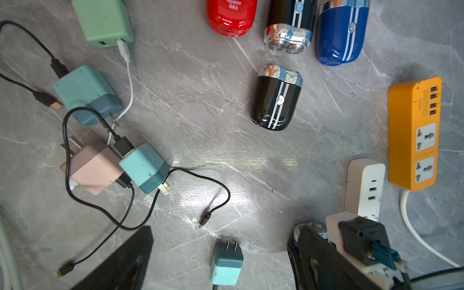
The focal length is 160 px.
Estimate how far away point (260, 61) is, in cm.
21.2
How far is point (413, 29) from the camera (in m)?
0.238
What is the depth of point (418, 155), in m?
0.242
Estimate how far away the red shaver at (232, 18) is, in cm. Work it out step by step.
True size ~ 5.0 cm
Opposite edges: (207, 18), (254, 18)
Apparent size = 254 - 207 = 47 px
Depth = focal length * true size / apparent size = 160 * 5.0 / 47 = 17.0 cm
